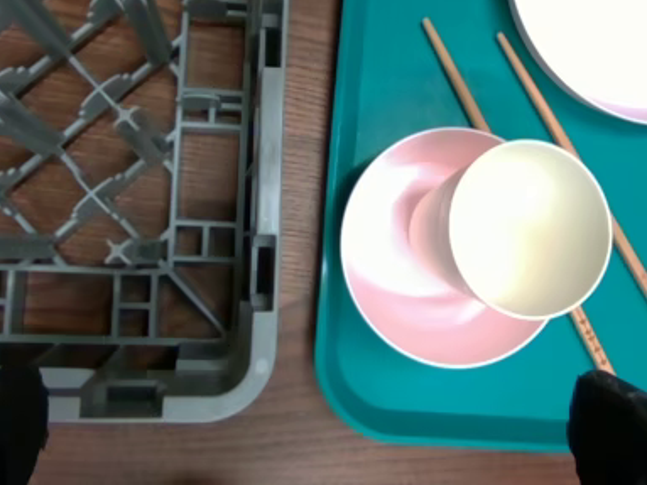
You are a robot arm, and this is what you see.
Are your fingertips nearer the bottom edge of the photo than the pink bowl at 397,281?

Yes.

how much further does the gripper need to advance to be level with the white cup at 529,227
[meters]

0.145 m.

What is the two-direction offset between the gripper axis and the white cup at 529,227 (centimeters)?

Right: 9.8 cm; down: 4.8 cm.

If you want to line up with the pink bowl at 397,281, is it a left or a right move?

Right.

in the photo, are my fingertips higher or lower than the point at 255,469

Higher.

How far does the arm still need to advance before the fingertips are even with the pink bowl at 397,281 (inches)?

7.4 in.

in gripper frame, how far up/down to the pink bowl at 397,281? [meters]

Down: 0.107 m.

